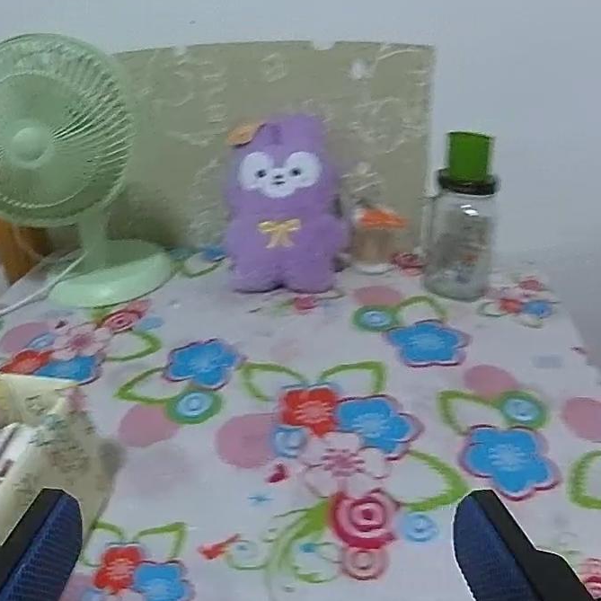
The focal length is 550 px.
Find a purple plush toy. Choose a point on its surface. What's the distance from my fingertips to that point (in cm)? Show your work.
Where the fingertips would meet: pixel (271, 502), depth ≈ 12.9 cm
Purple plush toy: pixel (287, 234), depth ≈ 60.9 cm
Ahead = object depth − fingertip depth = 60.9 − 12.9 = 48.0 cm
Right of the fingertips ≈ 2.3 cm
Down from the fingertips ≈ -16.4 cm
Straight-line distance = √(ahead² + right² + down²) = √(48.0² + 2.3² + (-16.4)²) = 50.8 cm
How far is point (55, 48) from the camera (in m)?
0.45
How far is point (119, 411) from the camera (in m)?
0.46
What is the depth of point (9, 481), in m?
0.26
